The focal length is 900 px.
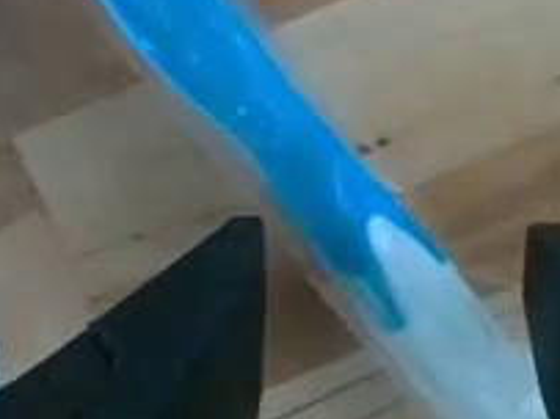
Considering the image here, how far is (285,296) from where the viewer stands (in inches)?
4.62

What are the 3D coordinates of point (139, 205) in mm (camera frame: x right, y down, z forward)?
(-18, -1, 113)

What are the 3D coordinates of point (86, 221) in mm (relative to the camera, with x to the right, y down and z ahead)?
(-24, 1, 113)

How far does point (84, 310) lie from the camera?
0.381ft

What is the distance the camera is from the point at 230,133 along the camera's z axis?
9.8cm

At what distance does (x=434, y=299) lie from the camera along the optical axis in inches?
4.17

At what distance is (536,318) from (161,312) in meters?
0.041

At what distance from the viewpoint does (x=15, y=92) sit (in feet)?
0.356

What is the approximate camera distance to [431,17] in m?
0.109

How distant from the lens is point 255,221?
10.4 cm

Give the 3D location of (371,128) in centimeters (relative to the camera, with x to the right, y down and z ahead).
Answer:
(1.2, -1.0, 11.2)

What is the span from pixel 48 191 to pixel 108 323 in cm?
3.9

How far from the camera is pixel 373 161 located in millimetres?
113

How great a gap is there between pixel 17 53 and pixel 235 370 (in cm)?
4.8

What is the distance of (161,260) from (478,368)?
4.2 cm

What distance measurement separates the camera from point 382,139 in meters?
0.113

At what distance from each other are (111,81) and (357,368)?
49mm
